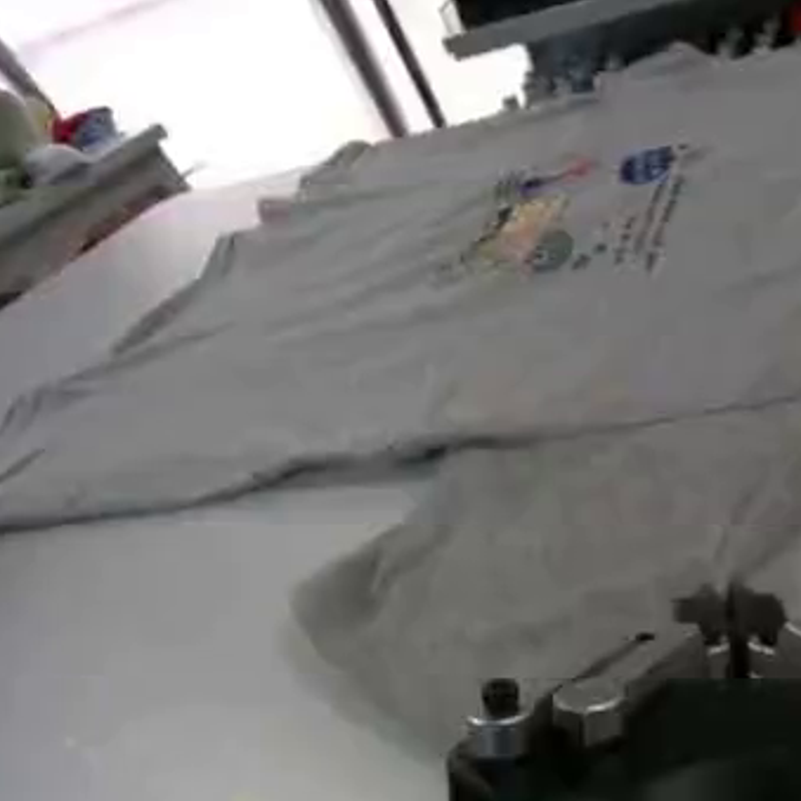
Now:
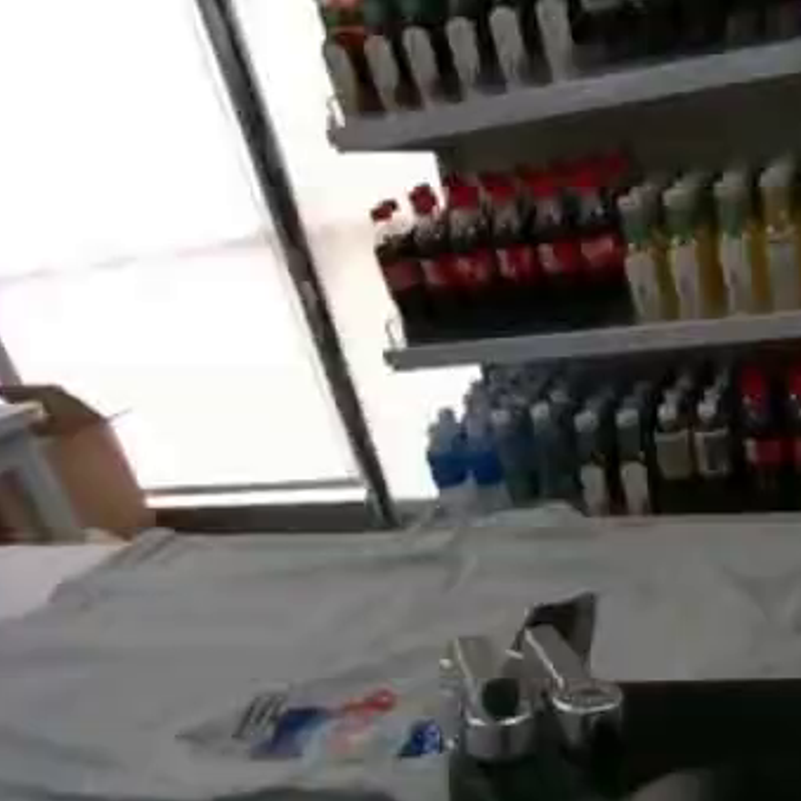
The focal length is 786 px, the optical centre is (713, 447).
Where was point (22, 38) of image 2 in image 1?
out of view
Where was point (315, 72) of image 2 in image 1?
out of view
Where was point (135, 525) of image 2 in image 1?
hidden
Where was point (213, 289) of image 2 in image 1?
out of view
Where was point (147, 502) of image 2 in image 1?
hidden
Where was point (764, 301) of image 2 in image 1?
out of view
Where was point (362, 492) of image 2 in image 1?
hidden
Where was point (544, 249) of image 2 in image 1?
out of view
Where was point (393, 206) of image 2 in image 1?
out of view
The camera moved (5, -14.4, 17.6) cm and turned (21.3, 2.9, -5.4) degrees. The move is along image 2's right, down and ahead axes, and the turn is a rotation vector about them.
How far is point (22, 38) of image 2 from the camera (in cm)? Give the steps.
Match in image 1: out of view, so can't triangulate
Depth ≈ 198.3 cm
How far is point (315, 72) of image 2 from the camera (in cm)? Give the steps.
Match in image 1: out of view, so can't triangulate
Depth ≈ 186.4 cm
